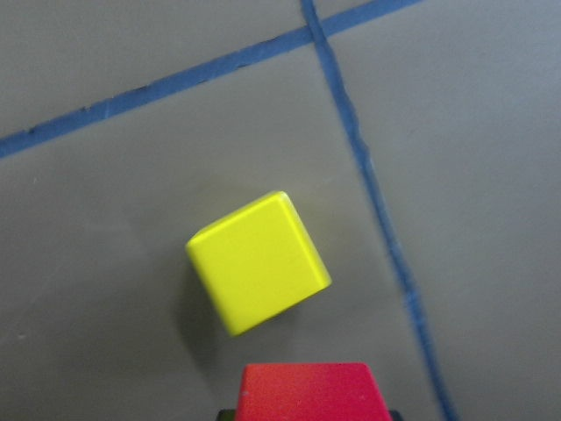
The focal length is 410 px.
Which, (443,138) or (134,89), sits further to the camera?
(443,138)

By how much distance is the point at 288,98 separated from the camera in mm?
231

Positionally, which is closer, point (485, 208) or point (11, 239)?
point (11, 239)

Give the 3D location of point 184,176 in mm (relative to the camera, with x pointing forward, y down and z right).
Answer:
(227, -20, -54)

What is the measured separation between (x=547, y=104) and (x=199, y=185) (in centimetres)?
21.6

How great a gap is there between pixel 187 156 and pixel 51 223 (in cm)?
8.1

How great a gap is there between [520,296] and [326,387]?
0.173 m

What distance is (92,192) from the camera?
0.221 meters

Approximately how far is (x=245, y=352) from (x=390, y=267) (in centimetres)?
9.8

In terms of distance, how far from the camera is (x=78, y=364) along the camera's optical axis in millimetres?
225

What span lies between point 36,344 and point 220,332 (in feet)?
0.327

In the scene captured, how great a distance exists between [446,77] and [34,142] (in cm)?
23.4

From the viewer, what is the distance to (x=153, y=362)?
22.9 cm

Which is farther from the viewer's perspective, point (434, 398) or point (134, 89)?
point (434, 398)

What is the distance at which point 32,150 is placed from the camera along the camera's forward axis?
0.711 ft

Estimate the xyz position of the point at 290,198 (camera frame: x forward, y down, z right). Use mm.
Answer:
(234, -8, 6)

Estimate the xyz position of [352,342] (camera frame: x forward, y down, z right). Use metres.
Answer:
(0.242, 0.077, 0.043)

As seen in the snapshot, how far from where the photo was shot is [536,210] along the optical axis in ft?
0.827

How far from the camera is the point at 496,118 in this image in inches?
9.68

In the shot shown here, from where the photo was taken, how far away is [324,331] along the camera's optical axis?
240 mm

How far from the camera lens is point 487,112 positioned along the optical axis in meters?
0.245
